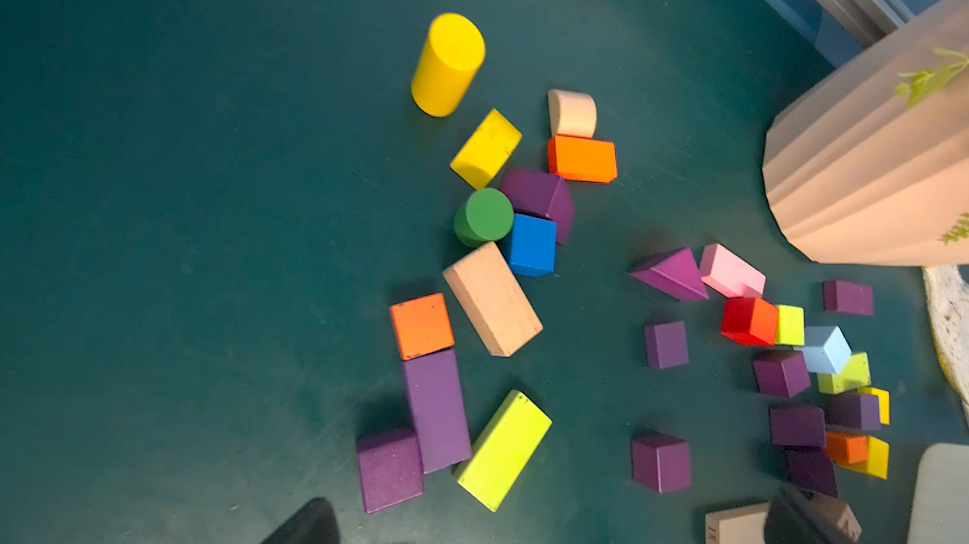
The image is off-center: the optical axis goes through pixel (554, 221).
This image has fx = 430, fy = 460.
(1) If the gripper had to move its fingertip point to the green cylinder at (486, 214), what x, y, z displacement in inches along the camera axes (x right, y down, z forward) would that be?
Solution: (-1.4, -3.0, 6.3)
